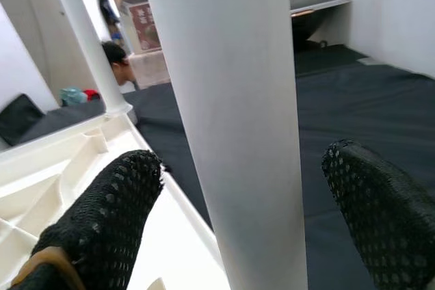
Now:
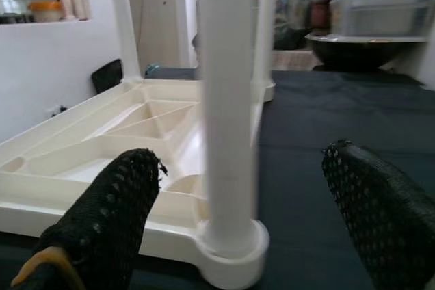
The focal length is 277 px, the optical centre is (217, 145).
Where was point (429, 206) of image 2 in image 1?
on the gripper
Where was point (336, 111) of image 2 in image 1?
hidden
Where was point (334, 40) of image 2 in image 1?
hidden
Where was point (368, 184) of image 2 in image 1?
on the gripper
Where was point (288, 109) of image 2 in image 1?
hidden
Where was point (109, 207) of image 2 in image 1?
on the gripper
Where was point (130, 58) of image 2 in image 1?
out of view
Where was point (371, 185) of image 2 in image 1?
on the gripper
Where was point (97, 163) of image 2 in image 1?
out of view
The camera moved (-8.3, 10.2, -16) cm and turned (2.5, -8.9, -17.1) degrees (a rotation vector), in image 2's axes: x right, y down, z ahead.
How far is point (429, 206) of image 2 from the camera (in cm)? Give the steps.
Match in image 1: it moves with the camera, so can't triangulate
Depth by eye ≈ 6.0 cm
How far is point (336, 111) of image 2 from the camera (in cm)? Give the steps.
Match in image 1: hidden, so can't triangulate
Depth by eye ≈ 56.1 cm
